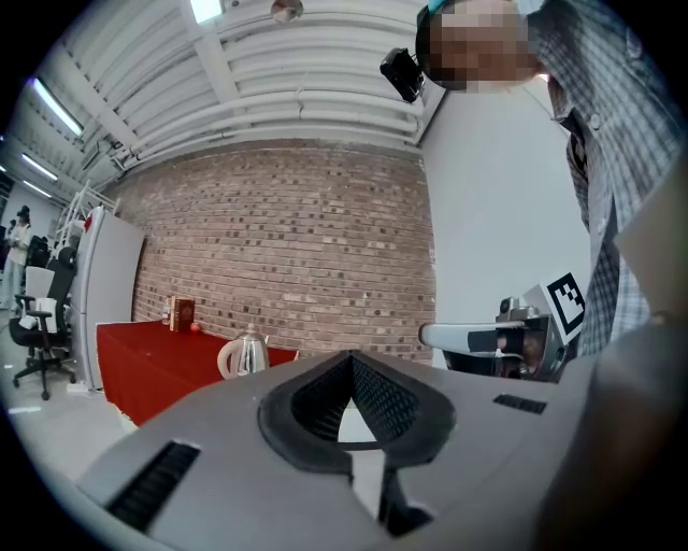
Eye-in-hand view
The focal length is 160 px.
Query: Is the point at (433, 271) more in the foreground than the point at (463, 199)?
Result: No
Query: Could you work out the distance between the point at (391, 193) and the point at (433, 271)? Answer in cm. No need to be exact.
Result: Around 70 centimeters
Query: What distance separates the point at (414, 226) from the camera? Answer in cm. No need to be exact.
Result: Around 116 centimeters
Query: Looking at this photo, what's the depth of the point at (391, 193)? Answer in cm. No need to be exact.
Result: Around 119 centimeters
